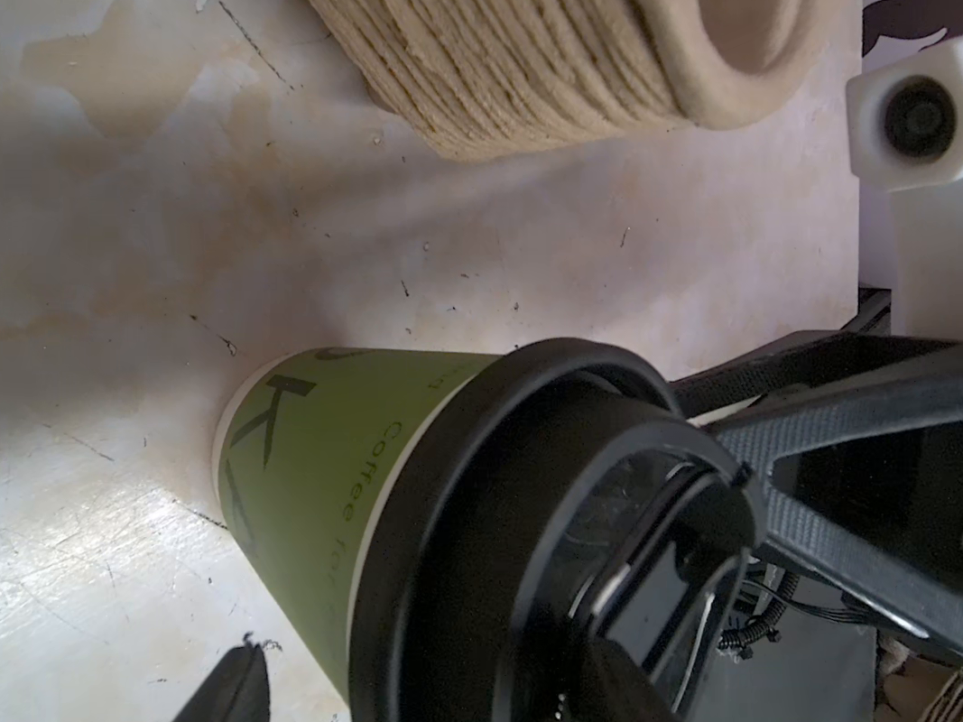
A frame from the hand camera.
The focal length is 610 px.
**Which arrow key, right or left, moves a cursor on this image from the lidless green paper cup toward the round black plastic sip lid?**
Right

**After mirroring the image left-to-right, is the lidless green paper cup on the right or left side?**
Right

